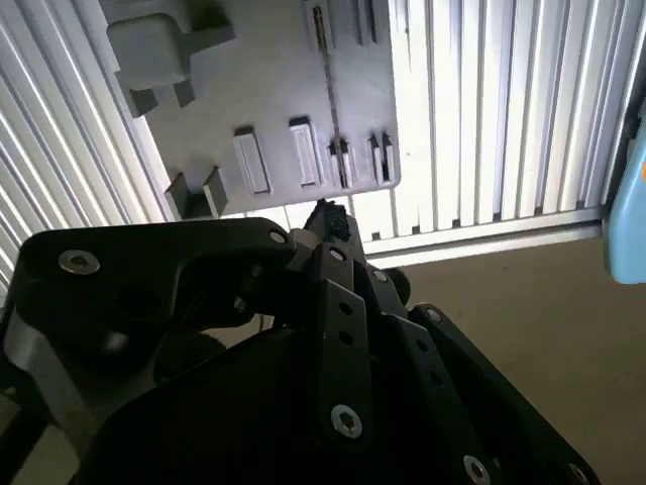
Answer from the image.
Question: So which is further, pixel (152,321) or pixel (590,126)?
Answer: pixel (590,126)

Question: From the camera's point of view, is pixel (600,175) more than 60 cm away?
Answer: no

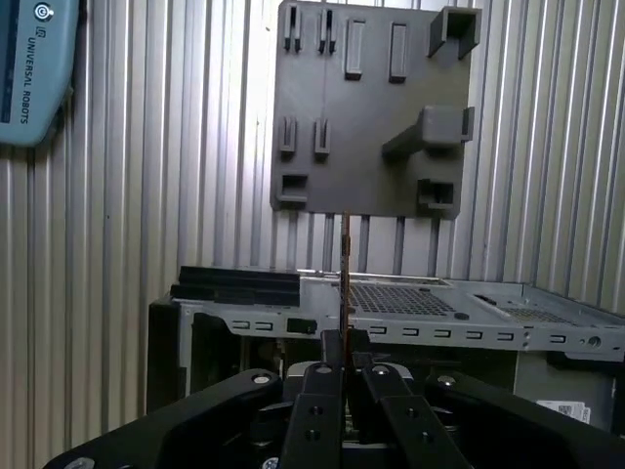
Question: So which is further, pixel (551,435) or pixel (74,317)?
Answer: pixel (74,317)

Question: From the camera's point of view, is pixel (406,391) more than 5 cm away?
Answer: yes

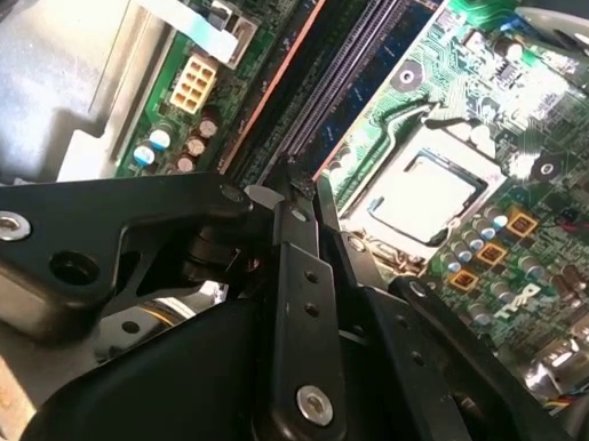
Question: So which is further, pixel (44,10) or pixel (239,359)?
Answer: pixel (44,10)

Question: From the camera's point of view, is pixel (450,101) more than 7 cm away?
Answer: yes

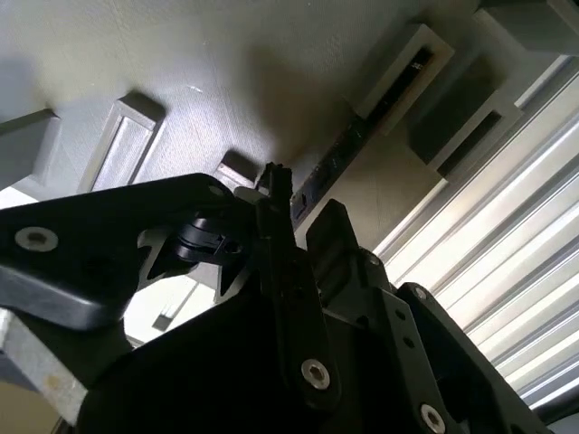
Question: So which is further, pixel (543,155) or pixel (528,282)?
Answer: pixel (528,282)

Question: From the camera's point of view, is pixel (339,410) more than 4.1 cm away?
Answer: yes

